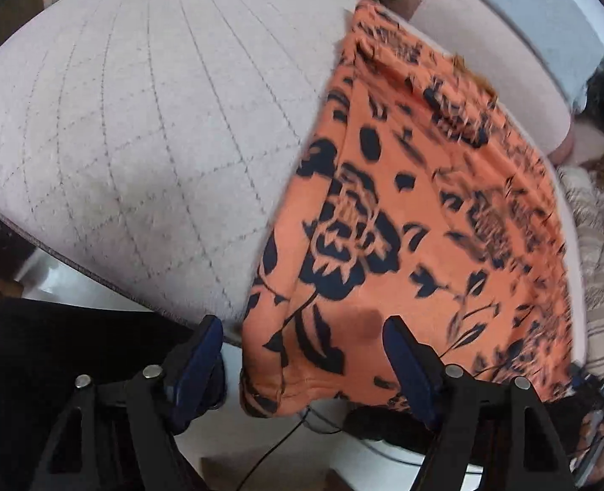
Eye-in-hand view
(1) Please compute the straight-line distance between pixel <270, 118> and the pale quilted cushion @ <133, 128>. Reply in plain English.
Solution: Best guess: 8.7 cm.
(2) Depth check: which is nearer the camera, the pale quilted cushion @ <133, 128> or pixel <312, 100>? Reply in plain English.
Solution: The closer one is the pale quilted cushion @ <133, 128>.
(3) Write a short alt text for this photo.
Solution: A gripper reaches toward an orange cloth with a dark floral print draped over a pale quilted seat.
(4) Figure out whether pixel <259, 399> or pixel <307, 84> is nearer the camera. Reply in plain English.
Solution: Pixel <259, 399> is nearer.
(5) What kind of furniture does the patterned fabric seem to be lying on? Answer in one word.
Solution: Sofa
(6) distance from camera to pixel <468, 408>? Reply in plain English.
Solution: Looks like 5.1 cm.
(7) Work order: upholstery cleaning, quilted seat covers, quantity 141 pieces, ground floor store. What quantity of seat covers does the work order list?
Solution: 141 pieces
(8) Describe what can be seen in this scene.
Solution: An orange fabric with dark flowers and leaves hangs over the edge of a pale, stitched seat. Two dark gripper fingers come in from the bottom of the view, near the hanging end of the fabric. Below the seat there is a light floor with a thin dark cable on it.
